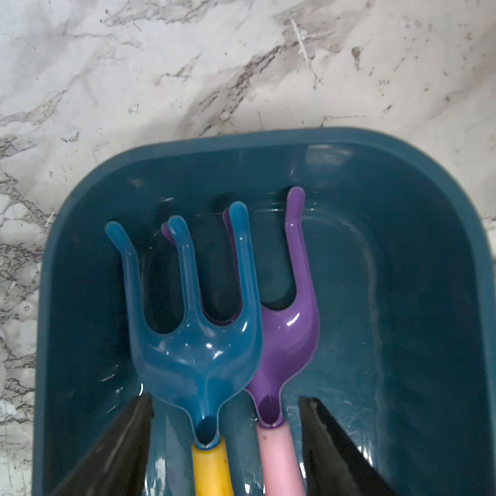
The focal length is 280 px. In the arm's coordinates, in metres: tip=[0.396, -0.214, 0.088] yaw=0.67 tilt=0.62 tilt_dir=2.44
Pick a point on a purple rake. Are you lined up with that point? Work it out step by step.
Purple rake: pixel (292, 330)
Spot straight below the gripper: (231, 383)
Error right in the picture ≈ 0.030 m
Error up in the picture ≈ 0.020 m
Picture right, in the arm's axes = (cos(yaw), sin(yaw)) = (cos(0.67), sin(0.67)) = (0.784, 0.621)
Picture up, in the arm's axes = (-sin(yaw), cos(yaw)) = (-0.621, 0.784)
Move = error right × picture right + error up × picture up = 0.030 × (0.784, 0.621) + 0.020 × (-0.621, 0.784) = (0.011, 0.034) m
New position = tip + move = (0.396, -0.214) + (0.011, 0.034) = (0.407, -0.180) m
Length of the move = √(0.011² + 0.034²) = 0.036 m
Lined up (within 0.02 m)? 0.036 ≥ 0.02, so no
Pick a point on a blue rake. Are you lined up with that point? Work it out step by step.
Blue rake: pixel (199, 343)
Spot straight below the gripper: (231, 383)
Error right in the picture ≈ -0.013 m
Error up in the picture ≈ 0.017 m
Picture right, in the arm's axes = (cos(yaw), sin(yaw)) = (cos(0.67), sin(0.67)) = (0.784, 0.621)
Picture up, in the arm's axes = (-sin(yaw), cos(yaw)) = (-0.621, 0.784)
Move = error right × picture right + error up × picture up = -0.013 × (0.784, 0.621) + 0.017 × (-0.621, 0.784) = (-0.021, 0.005) m
New position = tip + move = (0.396, -0.214) + (-0.021, 0.005) = (0.375, -0.209) m
Length of the move = √((-0.021)² + 0.005²) = 0.022 m
Lined up (within 0.02 m)? 0.022 ≥ 0.02, so no
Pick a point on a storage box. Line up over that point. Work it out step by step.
Storage box: pixel (422, 240)
Spot straight below the gripper: (231, 383)
Error right in the picture ≈ 0.078 m
Error up in the picture ≈ 0.056 m
Picture right, in the arm's axes = (cos(yaw), sin(yaw)) = (cos(0.67), sin(0.67)) = (0.784, 0.621)
Picture up, in the arm's axes = (-sin(yaw), cos(yaw)) = (-0.621, 0.784)
Move = error right × picture right + error up × picture up = 0.078 × (0.784, 0.621) + 0.056 × (-0.621, 0.784) = (0.026, 0.092) m
New position = tip + move = (0.396, -0.214) + (0.026, 0.092) = (0.422, -0.122) m
Length of the move = √(0.026² + 0.092²) = 0.096 m
Lined up to begin with (within 0.02 m)? 0.096 ≥ 0.02, so no
